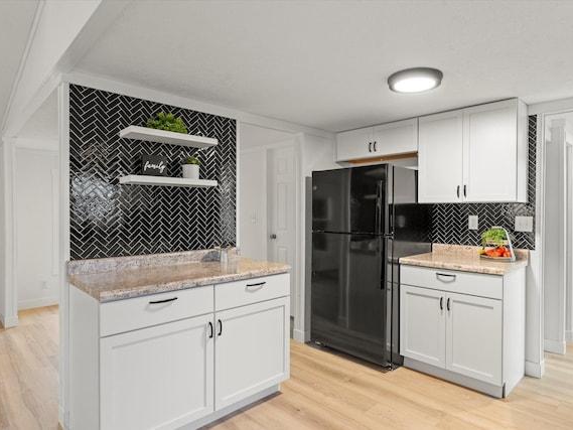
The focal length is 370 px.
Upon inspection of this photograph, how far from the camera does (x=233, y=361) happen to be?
233 cm

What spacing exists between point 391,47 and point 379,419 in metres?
2.22

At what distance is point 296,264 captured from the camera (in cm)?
389

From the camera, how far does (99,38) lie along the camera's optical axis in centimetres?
189

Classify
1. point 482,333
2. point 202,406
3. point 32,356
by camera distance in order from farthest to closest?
1. point 32,356
2. point 482,333
3. point 202,406

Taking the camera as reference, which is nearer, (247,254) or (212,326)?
(212,326)

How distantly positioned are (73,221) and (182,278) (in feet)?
2.71

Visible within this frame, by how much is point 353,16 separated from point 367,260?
2030mm

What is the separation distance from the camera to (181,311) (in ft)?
6.83

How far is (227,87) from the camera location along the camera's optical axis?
2.61m

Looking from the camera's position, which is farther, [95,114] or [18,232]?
[18,232]

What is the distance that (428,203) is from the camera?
11.4 feet

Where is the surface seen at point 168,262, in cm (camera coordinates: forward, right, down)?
(274, -86, 35)

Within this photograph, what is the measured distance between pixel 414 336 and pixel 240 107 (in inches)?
93.9

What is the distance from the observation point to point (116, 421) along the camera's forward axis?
1869 mm

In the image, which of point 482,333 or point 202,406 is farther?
point 482,333

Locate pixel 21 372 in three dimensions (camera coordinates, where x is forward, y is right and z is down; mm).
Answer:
(3132, -2176, 1293)

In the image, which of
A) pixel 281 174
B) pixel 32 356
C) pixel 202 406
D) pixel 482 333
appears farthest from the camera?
pixel 281 174

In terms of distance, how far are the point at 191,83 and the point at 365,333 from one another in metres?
2.43

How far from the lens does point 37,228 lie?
5129 millimetres

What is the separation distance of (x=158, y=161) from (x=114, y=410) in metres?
1.51

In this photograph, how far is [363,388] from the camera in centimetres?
277

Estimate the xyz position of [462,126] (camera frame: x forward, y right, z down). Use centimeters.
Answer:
(305, 148, -74)
